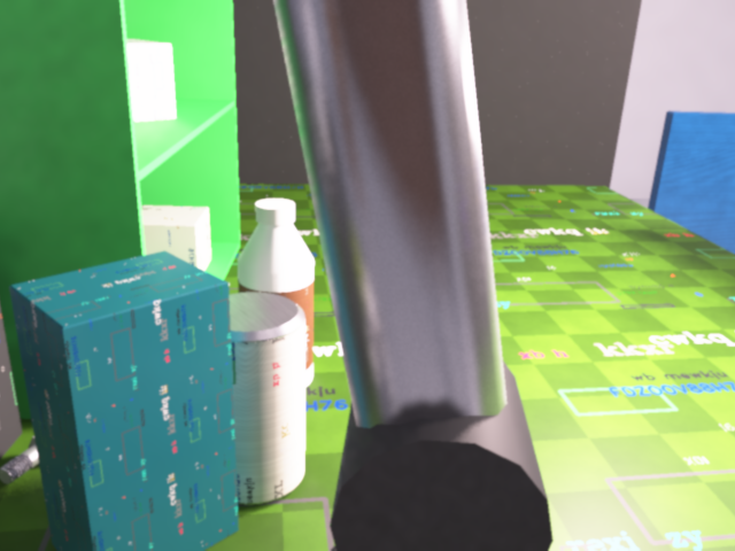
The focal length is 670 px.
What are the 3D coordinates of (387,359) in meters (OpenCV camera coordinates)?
(0.007, 0.031, 0.247)

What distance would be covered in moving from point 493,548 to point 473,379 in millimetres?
65

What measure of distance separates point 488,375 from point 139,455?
187mm

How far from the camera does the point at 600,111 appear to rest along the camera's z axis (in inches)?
49.34

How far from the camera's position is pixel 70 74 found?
41.9 cm

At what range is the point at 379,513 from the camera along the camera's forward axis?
254 mm

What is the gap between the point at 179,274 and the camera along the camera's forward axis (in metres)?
0.35

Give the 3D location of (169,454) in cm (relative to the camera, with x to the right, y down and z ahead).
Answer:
(-10.3, 9.3, 35.2)

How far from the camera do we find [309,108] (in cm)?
22.5

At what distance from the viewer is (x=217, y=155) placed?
2.762 feet

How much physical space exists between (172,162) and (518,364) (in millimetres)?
497

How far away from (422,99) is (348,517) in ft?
0.51

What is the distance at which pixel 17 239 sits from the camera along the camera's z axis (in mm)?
457

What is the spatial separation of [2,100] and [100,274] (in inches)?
6.29

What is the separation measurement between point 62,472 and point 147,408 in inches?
2.25

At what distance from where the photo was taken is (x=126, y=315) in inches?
12.27

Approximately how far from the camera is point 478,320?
0.25 m

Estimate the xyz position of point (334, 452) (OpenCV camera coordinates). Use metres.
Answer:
(-0.023, 0.127, 0.481)
